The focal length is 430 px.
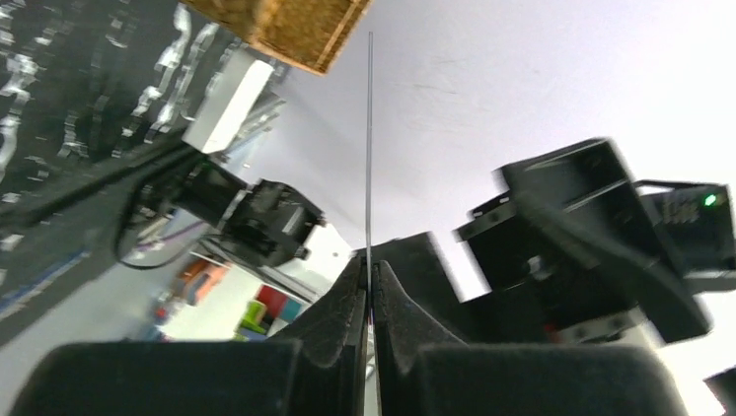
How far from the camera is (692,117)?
643 millimetres

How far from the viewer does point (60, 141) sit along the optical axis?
0.23 m

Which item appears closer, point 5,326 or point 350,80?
point 5,326

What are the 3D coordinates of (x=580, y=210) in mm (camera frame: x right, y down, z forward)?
(97, 1, 192)

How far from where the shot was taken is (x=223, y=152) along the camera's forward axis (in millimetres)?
570

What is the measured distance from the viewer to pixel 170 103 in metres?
0.34

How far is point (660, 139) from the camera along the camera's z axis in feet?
2.17

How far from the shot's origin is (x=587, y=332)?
0.707ft

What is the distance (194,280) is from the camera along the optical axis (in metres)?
0.79

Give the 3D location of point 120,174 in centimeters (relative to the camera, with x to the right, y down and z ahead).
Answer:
(-19.2, -2.6, 33.2)

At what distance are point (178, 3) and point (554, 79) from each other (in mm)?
564

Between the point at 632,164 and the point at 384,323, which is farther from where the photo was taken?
the point at 632,164

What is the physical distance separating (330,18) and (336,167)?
1.140 feet

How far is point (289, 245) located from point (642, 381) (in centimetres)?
42.7

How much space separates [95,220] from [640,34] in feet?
2.36

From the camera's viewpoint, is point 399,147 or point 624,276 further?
point 399,147

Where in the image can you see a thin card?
(369,150)

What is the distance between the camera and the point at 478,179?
0.73m
